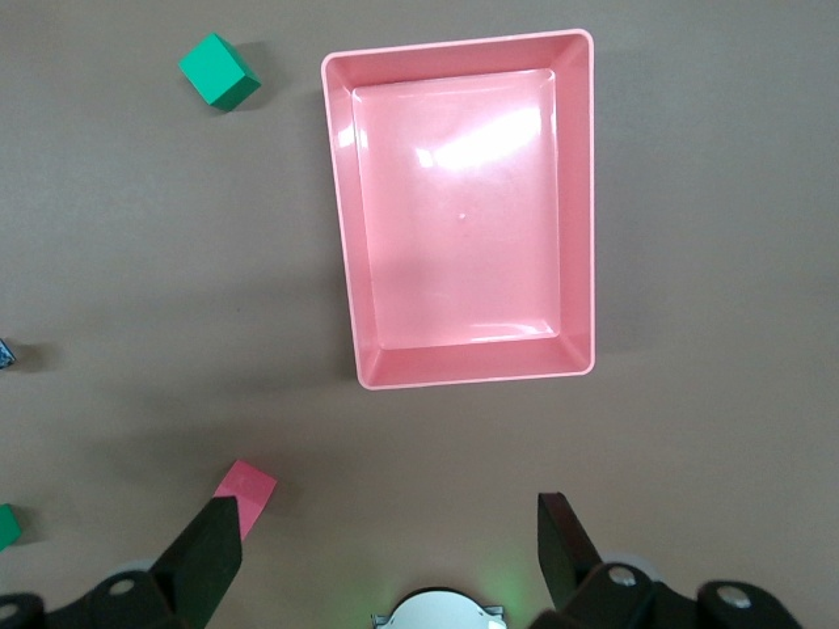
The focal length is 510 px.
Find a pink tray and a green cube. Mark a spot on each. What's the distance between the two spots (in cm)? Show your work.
Pink tray: at (462, 140), depth ≈ 55.1 cm
Green cube: at (214, 66), depth ≈ 49.4 cm
Difference in the image plane ≈ 25.4 cm
Depth difference = 55.1 − 49.4 = 5.7 cm
Straight-line distance = √(difference in the image plane² + depth difference²) = √(25.4² + 5.7²) = 26.0 cm
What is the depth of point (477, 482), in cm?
65.8
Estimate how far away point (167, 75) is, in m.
0.541
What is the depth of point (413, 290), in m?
0.597
